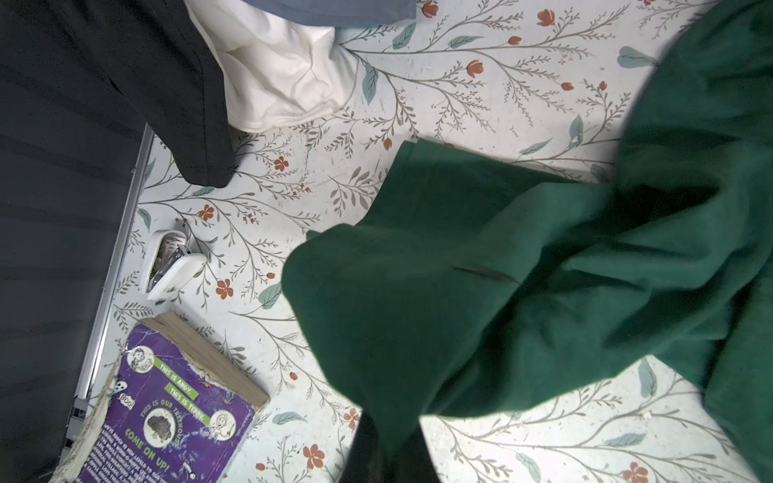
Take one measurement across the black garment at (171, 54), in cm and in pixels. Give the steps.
Physical size: about 6.9 cm
Opposite edges: (125, 96), (198, 31)
Size in the image = sqrt((198 - 125)^2 + (96 - 31)^2) = 98 px
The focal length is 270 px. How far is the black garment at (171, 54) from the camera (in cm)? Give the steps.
Depth = focal length * physical size / size in the image = 270 * 6.9 / 98 = 19.0 cm
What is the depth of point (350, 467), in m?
0.06
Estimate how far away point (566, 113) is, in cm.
23.2
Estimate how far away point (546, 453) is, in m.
0.21
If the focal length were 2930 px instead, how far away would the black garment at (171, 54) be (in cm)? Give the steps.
Depth = focal length * physical size / size in the image = 2930 * 6.9 / 98 = 206.3 cm
